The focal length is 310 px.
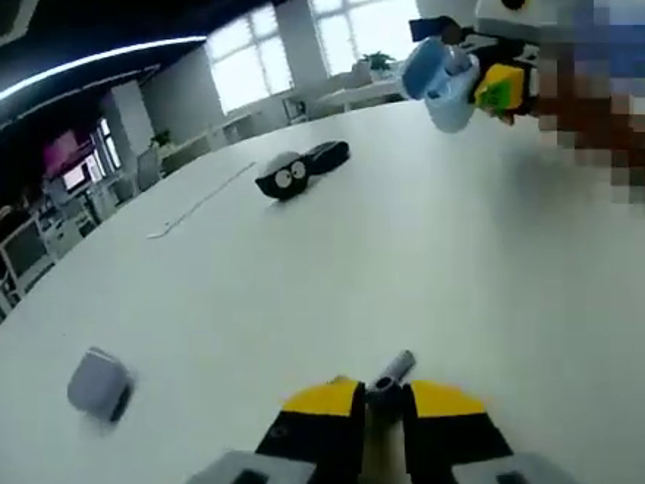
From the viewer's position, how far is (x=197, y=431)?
0.13m

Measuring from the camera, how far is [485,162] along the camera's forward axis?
0.30 m

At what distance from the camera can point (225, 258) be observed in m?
0.29

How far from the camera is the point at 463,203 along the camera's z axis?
0.24 m

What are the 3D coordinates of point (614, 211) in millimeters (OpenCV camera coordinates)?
(218, -22, 154)

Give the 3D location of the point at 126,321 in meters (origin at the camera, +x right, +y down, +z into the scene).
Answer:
(-0.195, 0.076, 0.251)

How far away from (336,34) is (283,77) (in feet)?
3.87

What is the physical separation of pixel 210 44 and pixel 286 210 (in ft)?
20.52

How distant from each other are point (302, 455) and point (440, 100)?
17.0 centimetres

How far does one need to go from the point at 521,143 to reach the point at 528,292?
10.96 inches

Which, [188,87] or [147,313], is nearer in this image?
[147,313]

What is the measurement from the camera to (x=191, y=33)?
4305mm

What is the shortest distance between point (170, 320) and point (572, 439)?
27.0 centimetres

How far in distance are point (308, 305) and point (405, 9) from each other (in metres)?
5.12

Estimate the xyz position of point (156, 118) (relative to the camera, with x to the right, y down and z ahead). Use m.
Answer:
(-3.926, -2.708, 5.924)

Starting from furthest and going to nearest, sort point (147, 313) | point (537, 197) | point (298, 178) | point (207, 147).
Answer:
point (207, 147), point (298, 178), point (147, 313), point (537, 197)

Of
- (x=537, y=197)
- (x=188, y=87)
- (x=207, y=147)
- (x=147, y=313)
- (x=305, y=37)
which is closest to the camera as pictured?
(x=537, y=197)

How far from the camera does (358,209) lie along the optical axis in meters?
0.29

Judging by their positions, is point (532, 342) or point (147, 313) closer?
point (532, 342)

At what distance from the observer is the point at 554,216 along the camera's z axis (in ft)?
0.59

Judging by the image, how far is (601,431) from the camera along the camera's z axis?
6.2 centimetres

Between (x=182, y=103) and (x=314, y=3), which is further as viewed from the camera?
(x=182, y=103)

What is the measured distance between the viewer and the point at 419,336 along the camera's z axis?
5.65 inches
